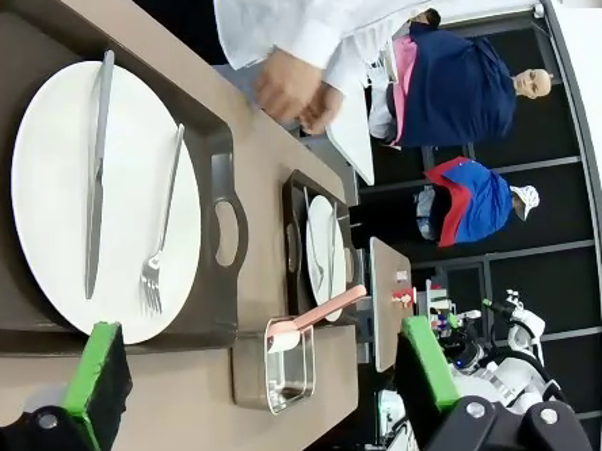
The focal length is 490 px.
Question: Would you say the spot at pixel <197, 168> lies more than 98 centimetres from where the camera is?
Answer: no

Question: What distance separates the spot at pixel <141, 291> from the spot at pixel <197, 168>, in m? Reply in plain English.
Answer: distance from the spot at pixel <141, 291> to the spot at pixel <197, 168> is roughly 0.20 metres

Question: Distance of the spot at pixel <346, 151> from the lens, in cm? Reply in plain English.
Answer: Seen from the camera, the spot at pixel <346, 151> lies at a depth of 149 centimetres.

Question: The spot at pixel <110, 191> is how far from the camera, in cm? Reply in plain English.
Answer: In camera coordinates, the spot at pixel <110, 191> has a depth of 42 centimetres.

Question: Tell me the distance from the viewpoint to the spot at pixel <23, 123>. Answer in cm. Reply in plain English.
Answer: In camera coordinates, the spot at pixel <23, 123> has a depth of 32 centimetres.

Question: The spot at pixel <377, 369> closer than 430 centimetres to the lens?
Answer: yes

